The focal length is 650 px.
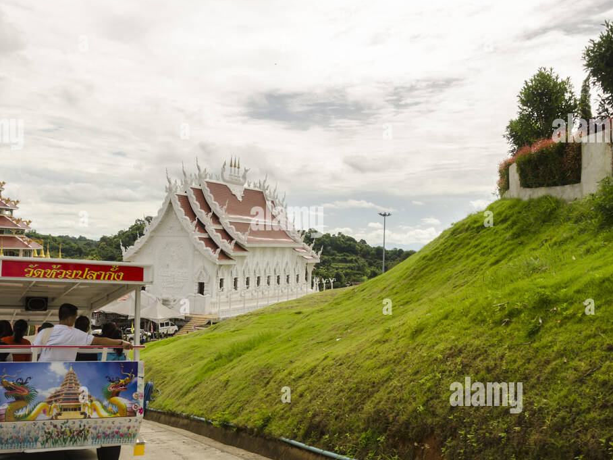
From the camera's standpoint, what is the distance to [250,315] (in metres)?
33.1

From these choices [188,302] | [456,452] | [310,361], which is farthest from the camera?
[188,302]

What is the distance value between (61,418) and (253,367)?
7.75 meters

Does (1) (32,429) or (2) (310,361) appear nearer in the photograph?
(1) (32,429)

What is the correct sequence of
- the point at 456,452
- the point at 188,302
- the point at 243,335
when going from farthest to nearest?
the point at 188,302
the point at 243,335
the point at 456,452

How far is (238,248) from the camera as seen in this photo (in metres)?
50.3

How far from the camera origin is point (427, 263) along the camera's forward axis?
18.3 meters

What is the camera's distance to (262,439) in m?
11.4

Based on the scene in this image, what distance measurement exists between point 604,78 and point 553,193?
26.8 feet

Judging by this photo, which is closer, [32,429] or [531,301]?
[32,429]

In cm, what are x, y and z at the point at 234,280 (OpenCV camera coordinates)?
(-565, 398, 5053)

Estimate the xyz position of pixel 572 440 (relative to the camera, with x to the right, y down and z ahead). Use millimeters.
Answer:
(2668, 2119, 6524)

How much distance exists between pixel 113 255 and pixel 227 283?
3080 centimetres

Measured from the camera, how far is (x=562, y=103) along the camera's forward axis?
3204 cm

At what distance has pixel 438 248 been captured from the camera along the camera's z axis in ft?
62.1

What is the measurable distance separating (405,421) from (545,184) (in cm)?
920

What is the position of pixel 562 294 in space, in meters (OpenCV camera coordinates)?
(3.58, 0.90, 9.14)

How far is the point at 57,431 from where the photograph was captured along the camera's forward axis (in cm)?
787

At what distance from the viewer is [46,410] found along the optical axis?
25.6ft

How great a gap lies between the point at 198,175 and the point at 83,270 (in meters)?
43.7

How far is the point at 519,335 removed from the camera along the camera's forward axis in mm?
8830

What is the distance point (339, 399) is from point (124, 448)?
13.0 feet

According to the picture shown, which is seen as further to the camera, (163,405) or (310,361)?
(163,405)
